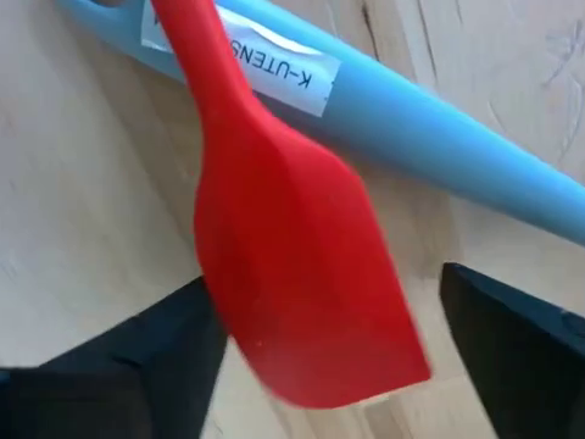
Q: Is the surface at (81,199) set back farther from the camera than the red spatula at (285,281)? Reply YES or NO.
A: YES
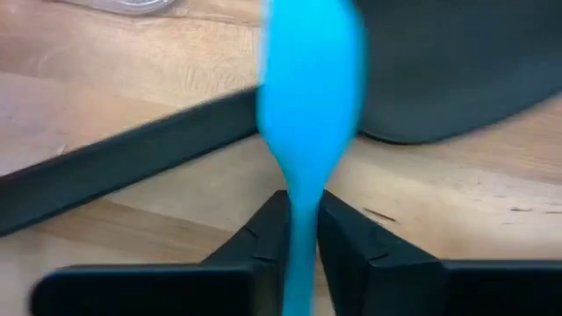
Q: Is the blue spoon at (306,96) set back farther from the camera than the surface at (71,36)? Reply YES or NO.
A: NO
